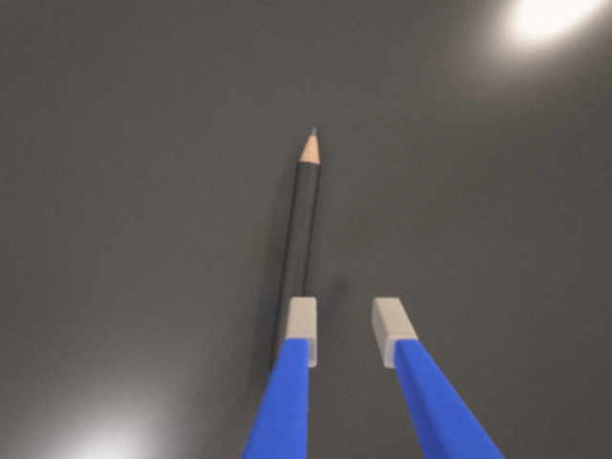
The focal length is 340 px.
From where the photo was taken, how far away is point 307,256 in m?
0.138

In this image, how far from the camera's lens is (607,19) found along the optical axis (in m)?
0.167

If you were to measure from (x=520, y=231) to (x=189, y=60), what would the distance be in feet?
0.546

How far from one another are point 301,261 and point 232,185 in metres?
0.044

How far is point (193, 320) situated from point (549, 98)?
191mm

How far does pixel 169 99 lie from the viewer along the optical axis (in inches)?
5.74

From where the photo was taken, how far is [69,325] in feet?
0.449

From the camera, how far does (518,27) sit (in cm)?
16.2

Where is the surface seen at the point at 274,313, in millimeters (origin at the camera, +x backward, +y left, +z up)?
(-144, 13, -35)

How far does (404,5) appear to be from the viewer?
0.158 metres

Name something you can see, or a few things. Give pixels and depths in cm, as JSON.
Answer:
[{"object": "pen", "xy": [297, 241], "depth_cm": 13.6}]

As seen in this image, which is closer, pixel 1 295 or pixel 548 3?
pixel 1 295

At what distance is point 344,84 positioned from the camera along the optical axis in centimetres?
15.3

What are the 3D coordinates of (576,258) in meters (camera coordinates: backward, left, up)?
(-0.157, -0.125, -0.013)

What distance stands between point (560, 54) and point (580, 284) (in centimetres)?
10.9

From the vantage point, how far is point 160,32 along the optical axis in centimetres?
14.7
